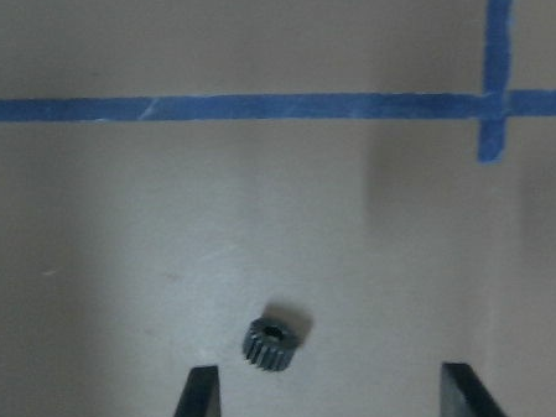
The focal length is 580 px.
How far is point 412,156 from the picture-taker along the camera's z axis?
0.741ft

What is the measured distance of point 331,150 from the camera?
9.15 inches

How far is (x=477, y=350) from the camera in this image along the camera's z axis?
0.23 m

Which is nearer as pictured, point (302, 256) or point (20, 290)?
point (302, 256)

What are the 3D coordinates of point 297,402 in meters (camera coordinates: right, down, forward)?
(0.009, 0.085, 0.255)

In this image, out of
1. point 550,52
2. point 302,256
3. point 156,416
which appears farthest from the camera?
point 156,416

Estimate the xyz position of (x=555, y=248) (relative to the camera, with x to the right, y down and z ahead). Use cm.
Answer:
(10.7, 1.5, 22.1)

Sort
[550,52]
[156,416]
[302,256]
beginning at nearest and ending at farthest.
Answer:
[550,52] → [302,256] → [156,416]

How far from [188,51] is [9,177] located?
10.4 centimetres

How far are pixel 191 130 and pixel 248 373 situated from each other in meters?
0.11

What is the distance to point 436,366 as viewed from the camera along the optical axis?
0.24 m

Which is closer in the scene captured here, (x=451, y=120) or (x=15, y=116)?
(x=451, y=120)

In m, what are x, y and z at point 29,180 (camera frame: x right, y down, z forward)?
(-0.113, -0.013, 0.264)

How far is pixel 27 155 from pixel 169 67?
7.9 cm

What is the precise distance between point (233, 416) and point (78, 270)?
0.317 feet

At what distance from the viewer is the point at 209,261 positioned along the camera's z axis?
25.2 centimetres

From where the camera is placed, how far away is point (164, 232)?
25.4 centimetres

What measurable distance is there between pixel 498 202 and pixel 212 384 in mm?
136

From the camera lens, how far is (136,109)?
24.7cm

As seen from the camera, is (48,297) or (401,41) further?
(48,297)

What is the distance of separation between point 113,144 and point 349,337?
5.18 inches

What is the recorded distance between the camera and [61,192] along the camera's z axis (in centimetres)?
26.2

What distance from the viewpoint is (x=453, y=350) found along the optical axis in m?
0.24
